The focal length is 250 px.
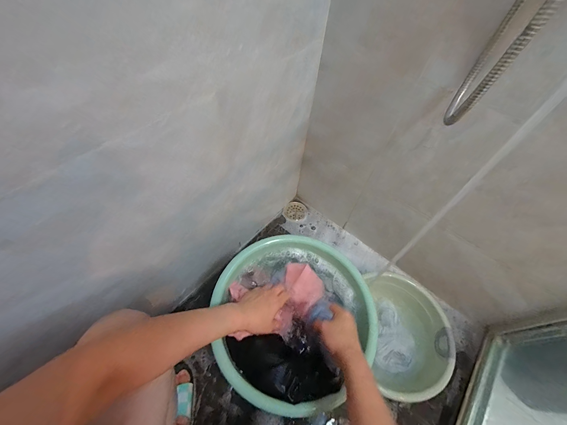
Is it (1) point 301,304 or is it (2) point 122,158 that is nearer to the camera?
(2) point 122,158

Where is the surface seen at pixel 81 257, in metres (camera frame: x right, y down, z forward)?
(-0.320, 0.071, 0.401)

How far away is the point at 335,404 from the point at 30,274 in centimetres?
49.9

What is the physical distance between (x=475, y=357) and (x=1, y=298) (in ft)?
3.470

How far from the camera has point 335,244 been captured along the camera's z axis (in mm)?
929

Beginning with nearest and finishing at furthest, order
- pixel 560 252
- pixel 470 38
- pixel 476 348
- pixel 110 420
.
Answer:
pixel 110 420 < pixel 470 38 < pixel 560 252 < pixel 476 348

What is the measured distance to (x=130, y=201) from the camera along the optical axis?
0.420 metres

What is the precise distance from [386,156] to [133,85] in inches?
21.84

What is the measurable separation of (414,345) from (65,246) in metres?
0.830

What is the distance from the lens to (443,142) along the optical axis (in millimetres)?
538

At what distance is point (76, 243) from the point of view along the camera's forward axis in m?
0.384

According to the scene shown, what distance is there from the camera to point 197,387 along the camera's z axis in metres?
0.649

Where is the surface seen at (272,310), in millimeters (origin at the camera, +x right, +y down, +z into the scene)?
(-19, 174, 447)

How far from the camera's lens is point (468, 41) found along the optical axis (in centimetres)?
42.1

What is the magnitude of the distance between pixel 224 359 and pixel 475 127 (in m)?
0.634

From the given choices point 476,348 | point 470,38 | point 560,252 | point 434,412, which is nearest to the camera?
point 470,38

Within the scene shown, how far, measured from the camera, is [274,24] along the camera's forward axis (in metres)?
0.438

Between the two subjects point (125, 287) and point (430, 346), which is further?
point (430, 346)

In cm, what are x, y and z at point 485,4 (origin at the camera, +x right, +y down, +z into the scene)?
(30.6, -31.5, 38.3)

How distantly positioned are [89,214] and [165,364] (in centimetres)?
24.2

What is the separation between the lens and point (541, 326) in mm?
608

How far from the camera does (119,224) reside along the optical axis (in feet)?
1.396

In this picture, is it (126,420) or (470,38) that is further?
(470,38)
